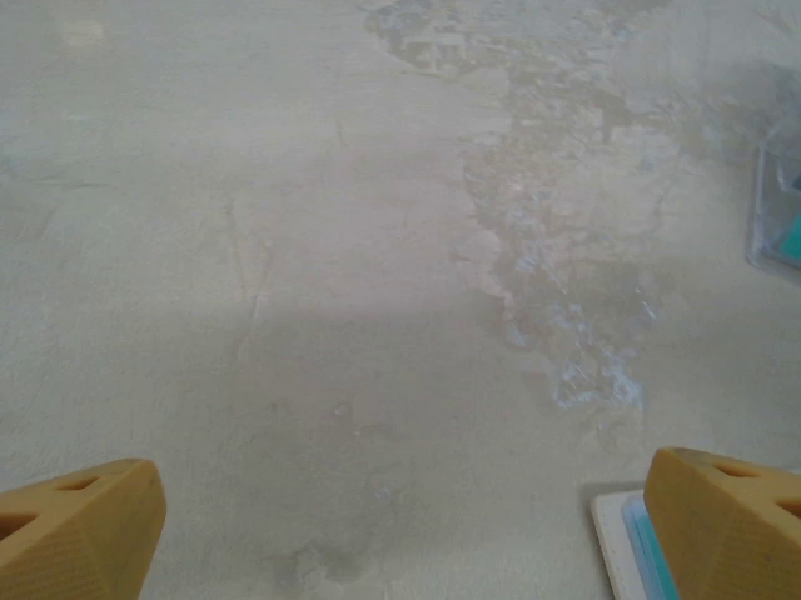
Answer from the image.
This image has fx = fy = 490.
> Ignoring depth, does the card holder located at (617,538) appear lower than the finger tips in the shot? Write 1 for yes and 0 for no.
1
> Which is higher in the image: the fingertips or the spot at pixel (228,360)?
The spot at pixel (228,360)
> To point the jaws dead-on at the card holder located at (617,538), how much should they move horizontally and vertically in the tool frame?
Right: 8.4 centimetres, down: 9.3 centimetres
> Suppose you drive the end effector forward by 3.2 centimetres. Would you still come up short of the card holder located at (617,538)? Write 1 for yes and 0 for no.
1
